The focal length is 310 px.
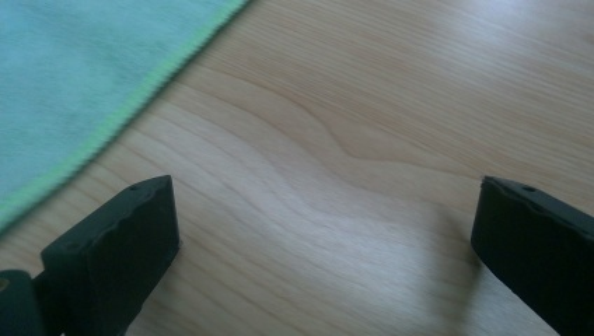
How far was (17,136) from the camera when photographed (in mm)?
118

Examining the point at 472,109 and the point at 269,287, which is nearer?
the point at 269,287

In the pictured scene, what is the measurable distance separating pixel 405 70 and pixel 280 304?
0.106 meters

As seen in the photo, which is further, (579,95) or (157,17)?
(157,17)

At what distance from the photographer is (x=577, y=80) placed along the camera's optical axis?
12.9 centimetres

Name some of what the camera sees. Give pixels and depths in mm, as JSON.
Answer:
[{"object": "cloth", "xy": [77, 77], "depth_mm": 131}]

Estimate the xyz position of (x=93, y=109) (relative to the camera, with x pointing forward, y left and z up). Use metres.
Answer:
(0.123, 0.083, 0.024)

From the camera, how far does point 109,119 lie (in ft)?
0.398

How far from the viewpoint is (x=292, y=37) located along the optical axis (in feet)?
0.463

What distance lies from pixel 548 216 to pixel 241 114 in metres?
0.100

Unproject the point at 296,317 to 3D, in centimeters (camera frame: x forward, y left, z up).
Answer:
(9.1, 0.0, -4.5)

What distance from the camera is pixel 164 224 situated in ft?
0.252

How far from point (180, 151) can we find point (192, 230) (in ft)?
0.103

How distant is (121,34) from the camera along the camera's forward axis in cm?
14.3

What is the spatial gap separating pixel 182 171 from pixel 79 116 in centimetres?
5.2

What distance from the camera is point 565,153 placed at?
0.115m

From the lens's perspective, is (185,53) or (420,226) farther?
(185,53)

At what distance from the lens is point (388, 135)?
0.118 meters
